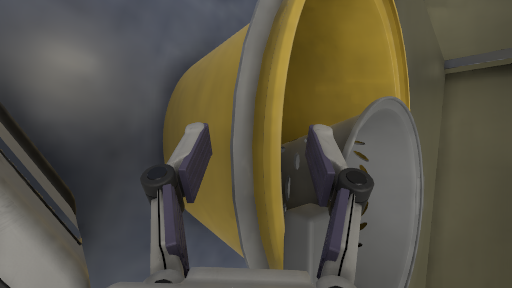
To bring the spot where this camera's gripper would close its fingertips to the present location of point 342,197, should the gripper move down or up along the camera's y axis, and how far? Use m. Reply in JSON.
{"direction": "down", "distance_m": 0.018}

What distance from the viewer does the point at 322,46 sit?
337mm

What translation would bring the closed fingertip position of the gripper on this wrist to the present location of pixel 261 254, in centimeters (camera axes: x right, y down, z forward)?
(0.3, 7.8, 2.8)

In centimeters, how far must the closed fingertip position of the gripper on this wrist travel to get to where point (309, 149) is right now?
3.2

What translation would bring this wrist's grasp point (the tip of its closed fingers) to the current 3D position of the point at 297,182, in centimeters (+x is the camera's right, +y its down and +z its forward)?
(3.5, 3.0, 5.7)

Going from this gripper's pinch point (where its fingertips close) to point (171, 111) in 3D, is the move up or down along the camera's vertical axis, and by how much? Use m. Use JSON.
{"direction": "up", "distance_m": 0.051}

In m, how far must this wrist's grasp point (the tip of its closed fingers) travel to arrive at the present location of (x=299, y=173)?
0.074

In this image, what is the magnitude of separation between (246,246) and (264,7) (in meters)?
0.170

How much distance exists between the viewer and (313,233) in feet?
0.426

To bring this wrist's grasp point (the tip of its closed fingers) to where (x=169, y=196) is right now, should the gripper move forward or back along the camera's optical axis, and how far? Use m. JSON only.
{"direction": "back", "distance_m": 0.046}

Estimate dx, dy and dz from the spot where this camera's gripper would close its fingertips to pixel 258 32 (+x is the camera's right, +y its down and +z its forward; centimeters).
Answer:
(0.1, -8.2, 2.0)

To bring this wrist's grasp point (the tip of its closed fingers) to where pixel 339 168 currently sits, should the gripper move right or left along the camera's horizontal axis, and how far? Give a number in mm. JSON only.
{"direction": "right", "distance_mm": 38}

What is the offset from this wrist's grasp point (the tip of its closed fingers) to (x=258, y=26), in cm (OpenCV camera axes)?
(0.1, -8.6, 2.0)

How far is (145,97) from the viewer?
33.4 centimetres

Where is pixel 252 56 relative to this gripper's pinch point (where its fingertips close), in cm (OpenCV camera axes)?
(-0.4, -6.4, 1.8)

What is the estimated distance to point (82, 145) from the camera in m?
0.287

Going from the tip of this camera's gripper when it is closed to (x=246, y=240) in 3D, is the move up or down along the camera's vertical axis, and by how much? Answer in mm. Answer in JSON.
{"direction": "down", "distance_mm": 64}

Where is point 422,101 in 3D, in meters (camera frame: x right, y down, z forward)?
(0.458, -0.117, 0.615)
